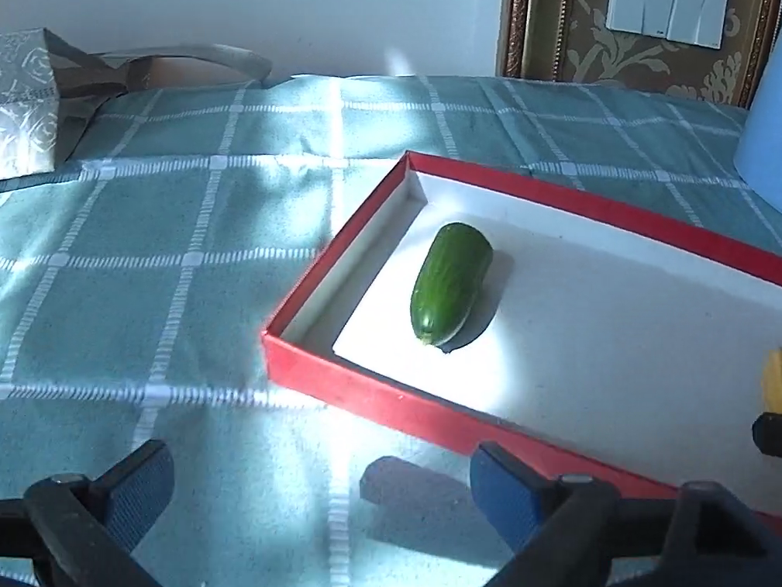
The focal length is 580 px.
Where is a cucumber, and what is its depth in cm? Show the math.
Position in the image: (455, 266)
Edge pixels: (418, 272), (477, 297)
Apparent size = √((477 − 418)² + (297 − 272)²) = 64 px
Real size ≈ 3.2 cm
Distance = focal length × real size / apparent size = 580 × 3.2 / 64 = 29.0 cm
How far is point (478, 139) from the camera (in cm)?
44.9
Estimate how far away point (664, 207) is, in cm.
37.5
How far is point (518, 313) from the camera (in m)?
0.299
